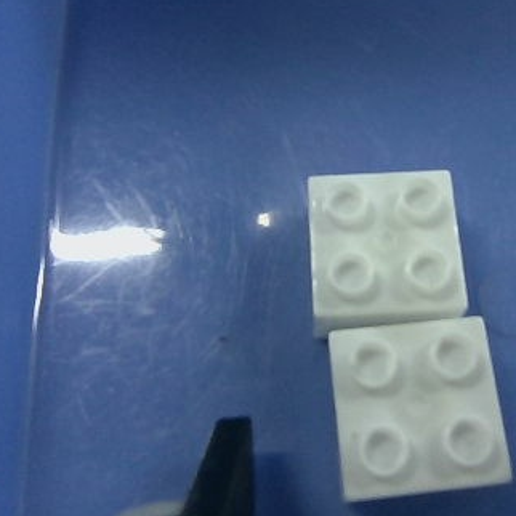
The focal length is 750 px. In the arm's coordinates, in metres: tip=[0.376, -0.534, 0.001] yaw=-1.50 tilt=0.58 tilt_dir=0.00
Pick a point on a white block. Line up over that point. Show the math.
White block: at (419, 414)
Going straight down, the gripper lands at: (396, 454)
Error right in the picture ≈ 0.003 m
Error up in the picture ≈ 0.006 m
Picture right, in the arm's axes = (cos(yaw), sin(yaw)) = (cos(-1.50), sin(-1.50)) = (0.071, -0.997)
Picture up, in the arm's axes = (-sin(yaw), cos(yaw)) = (0.997, 0.071)
Move = error right × picture right + error up × picture up = 0.003 × (0.071, -0.997) + 0.006 × (0.997, 0.071) = (0.006, -0.003) m
Target = tip + move = (0.376, -0.534) + (0.006, -0.003) = (0.382, -0.537) m
Distance to move = √(0.006² + (-0.003)²) = 0.007 m
Already lined up (within 0.02 m)? 0.007 < 0.02, so yes
